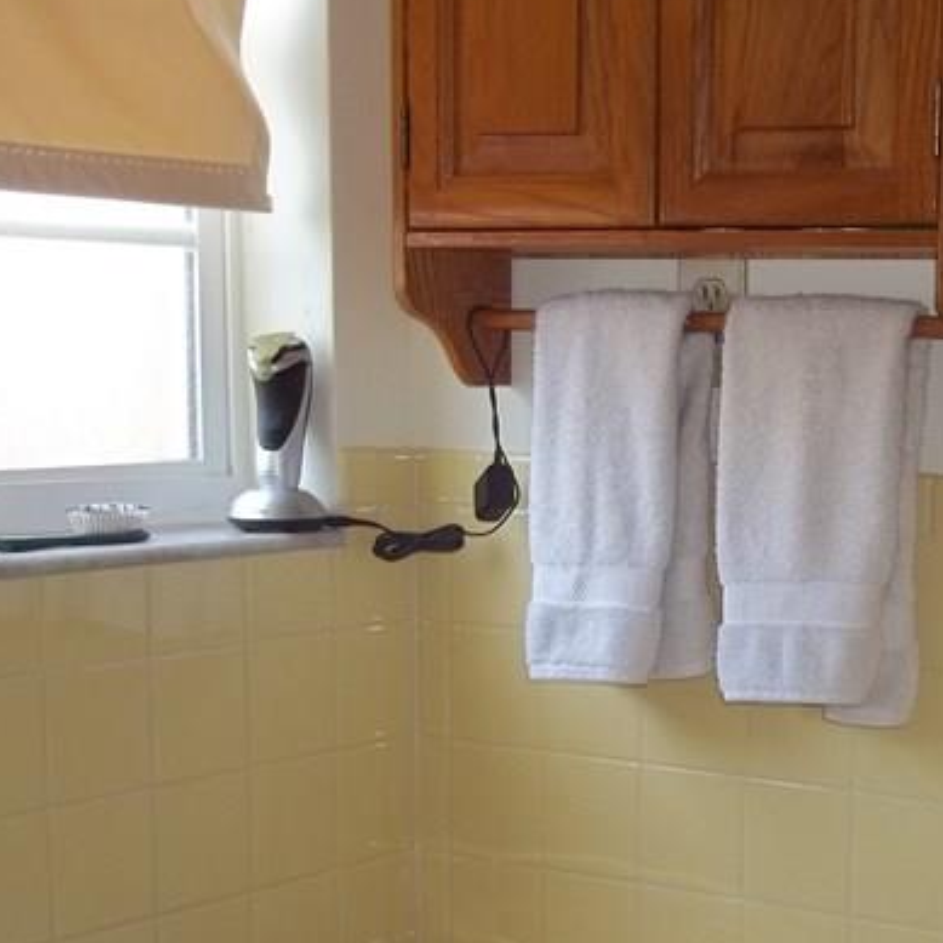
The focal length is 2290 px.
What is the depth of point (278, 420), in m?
1.975
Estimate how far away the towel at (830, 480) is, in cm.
186.0
